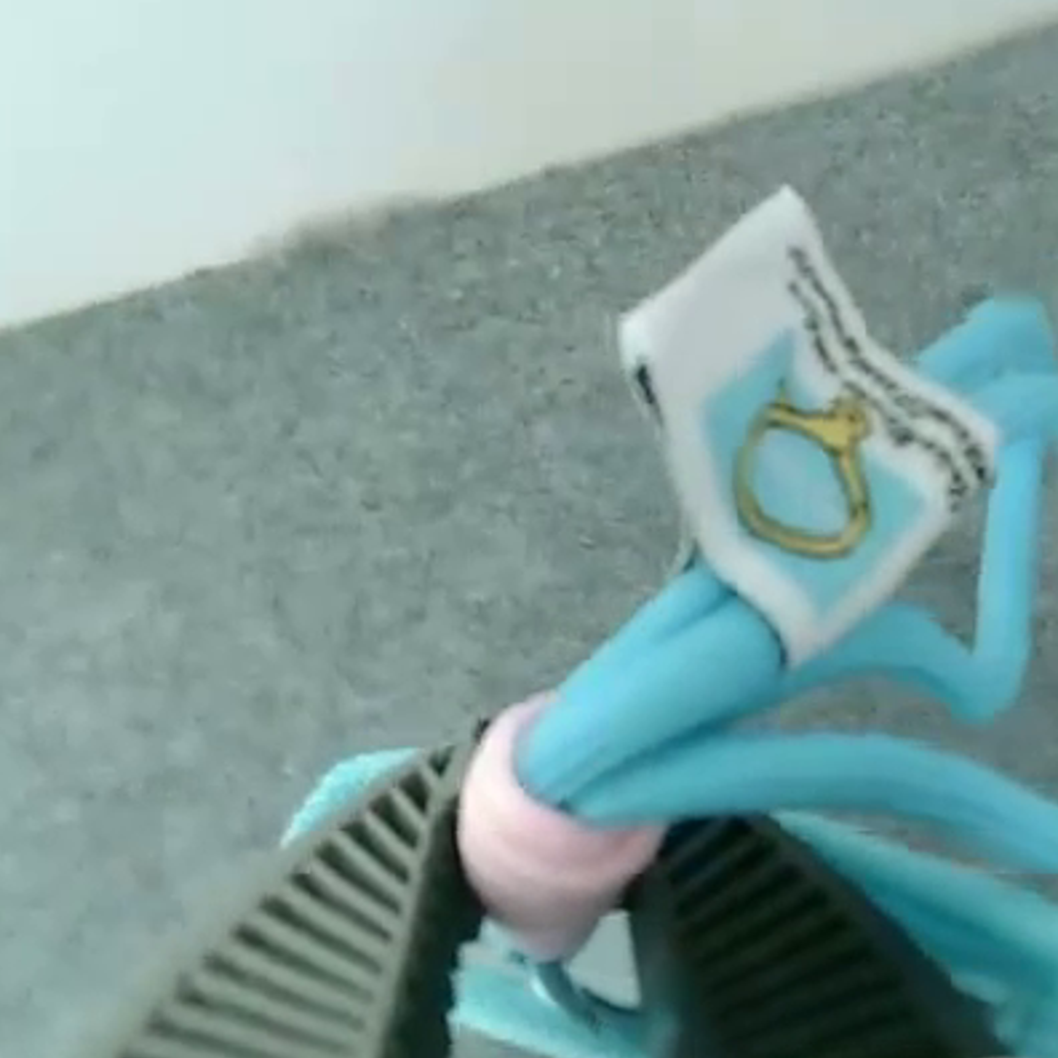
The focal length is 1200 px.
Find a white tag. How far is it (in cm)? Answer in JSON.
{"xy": [821, 460], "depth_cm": 9.8}
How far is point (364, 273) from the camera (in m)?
0.375
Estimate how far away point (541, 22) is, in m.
0.371
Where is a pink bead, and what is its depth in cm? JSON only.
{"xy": [549, 874], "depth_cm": 10.4}
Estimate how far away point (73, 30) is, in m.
0.329
